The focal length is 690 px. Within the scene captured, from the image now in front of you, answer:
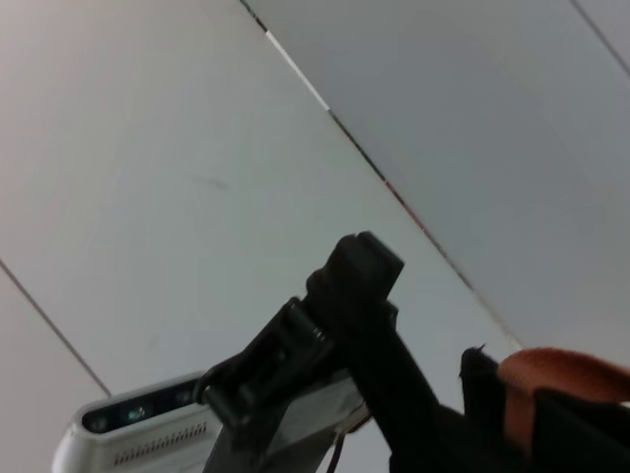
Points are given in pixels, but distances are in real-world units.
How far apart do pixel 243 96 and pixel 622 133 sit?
1.493ft

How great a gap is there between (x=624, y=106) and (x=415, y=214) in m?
0.372

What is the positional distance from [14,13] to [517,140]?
56.8cm

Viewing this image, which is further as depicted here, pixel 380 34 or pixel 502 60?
pixel 380 34

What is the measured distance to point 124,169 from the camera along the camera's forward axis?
0.787 meters

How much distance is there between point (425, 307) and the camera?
33.11 inches

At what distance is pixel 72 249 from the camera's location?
0.765 metres

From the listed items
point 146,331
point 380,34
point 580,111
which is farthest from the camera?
point 146,331

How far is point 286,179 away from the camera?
824mm

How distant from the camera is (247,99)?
32.60 inches

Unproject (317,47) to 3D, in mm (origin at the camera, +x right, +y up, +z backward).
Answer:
(3, 214, -781)

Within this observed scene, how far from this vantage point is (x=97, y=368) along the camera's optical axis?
75.4cm

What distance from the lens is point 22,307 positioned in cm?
74.7

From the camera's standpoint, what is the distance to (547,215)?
644 millimetres

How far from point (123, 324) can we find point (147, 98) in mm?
259

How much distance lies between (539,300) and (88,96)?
55.3 centimetres

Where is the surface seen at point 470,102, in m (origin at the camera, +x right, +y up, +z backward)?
(0.142, 0.122, -0.628)

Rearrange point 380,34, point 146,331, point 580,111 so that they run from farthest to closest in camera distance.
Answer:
point 146,331 > point 380,34 > point 580,111

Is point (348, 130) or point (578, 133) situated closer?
point (578, 133)

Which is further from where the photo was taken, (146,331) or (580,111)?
(146,331)

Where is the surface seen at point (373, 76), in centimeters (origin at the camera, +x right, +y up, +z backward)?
(6.2, 16.9, -72.9)

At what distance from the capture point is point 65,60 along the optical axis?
0.790 m

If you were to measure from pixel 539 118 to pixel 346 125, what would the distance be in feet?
1.024
